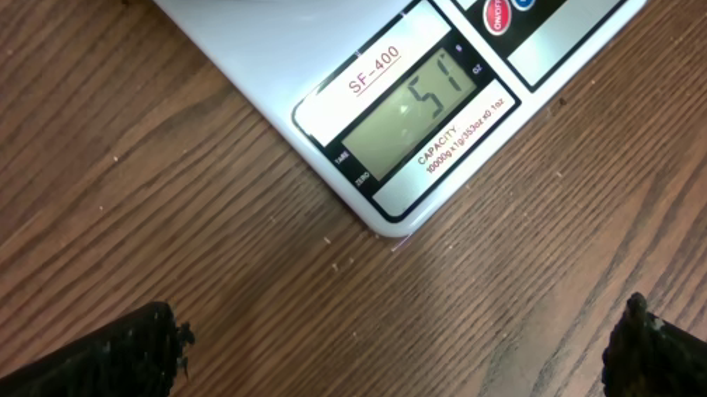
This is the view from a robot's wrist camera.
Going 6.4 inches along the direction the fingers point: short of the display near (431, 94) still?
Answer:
no
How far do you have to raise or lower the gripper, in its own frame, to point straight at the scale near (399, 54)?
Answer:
The up/down move of the end effector in its own frame that lines it up with the scale near (399, 54) is 1.4 inches up.
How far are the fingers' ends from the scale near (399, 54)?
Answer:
The distance from the fingertips to the scale near (399, 54) is 4.1 inches.
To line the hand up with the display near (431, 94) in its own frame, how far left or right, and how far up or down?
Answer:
In the end effector's frame, pointing the fingers straight at the display near (431, 94) calls for a shift of 0.4 inches to the right and 0.9 inches up.
